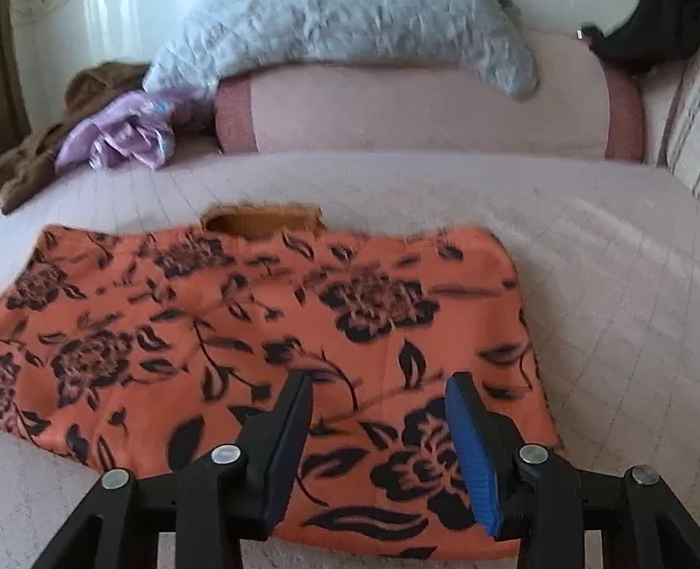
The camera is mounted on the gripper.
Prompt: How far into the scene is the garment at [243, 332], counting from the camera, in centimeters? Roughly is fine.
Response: Roughly 22 cm

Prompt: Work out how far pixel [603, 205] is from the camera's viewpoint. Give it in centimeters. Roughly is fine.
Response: Roughly 38 cm

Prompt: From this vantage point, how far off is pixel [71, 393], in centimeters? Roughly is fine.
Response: Roughly 18 cm

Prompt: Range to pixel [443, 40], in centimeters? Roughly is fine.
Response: Roughly 44 cm

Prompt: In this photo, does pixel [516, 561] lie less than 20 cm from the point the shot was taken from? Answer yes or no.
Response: Yes

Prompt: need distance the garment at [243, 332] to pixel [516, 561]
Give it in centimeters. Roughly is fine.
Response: Roughly 19 cm

